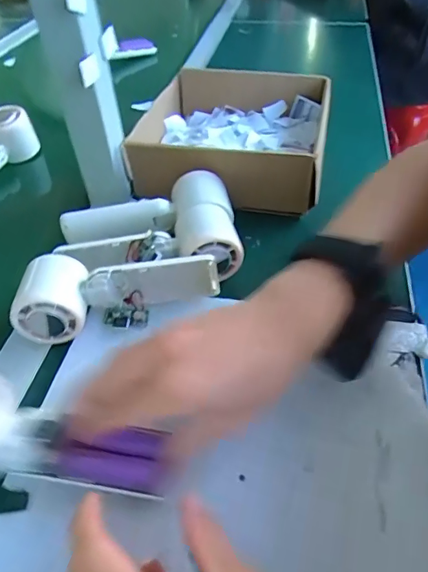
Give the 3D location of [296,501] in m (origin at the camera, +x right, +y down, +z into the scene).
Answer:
(0.051, 0.134, 0.272)

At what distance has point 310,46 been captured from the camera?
103.1 centimetres

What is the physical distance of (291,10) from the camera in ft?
4.105

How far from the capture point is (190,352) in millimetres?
239

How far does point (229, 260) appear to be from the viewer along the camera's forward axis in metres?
0.394

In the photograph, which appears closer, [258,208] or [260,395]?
[260,395]

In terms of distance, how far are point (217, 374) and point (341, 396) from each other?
4.60 inches

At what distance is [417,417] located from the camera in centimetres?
29.8

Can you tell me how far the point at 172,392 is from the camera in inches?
9.45

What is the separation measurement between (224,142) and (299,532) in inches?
16.09

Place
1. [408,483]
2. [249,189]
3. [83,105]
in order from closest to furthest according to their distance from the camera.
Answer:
[408,483]
[83,105]
[249,189]

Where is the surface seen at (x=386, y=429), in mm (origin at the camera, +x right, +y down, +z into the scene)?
(116, 97, 295)

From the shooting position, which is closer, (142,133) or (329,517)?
(329,517)

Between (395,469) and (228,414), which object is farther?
(395,469)

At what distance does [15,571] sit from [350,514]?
0.649 feet

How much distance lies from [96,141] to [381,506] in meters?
0.397

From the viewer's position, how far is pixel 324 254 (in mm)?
285

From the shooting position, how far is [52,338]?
36.2 cm

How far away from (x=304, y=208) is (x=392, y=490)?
0.279m

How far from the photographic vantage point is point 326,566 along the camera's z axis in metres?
0.248

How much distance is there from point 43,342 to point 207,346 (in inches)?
7.36

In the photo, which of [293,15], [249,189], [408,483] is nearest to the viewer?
[408,483]

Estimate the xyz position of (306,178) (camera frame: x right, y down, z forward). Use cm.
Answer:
(9.2, -10.7, 43.0)
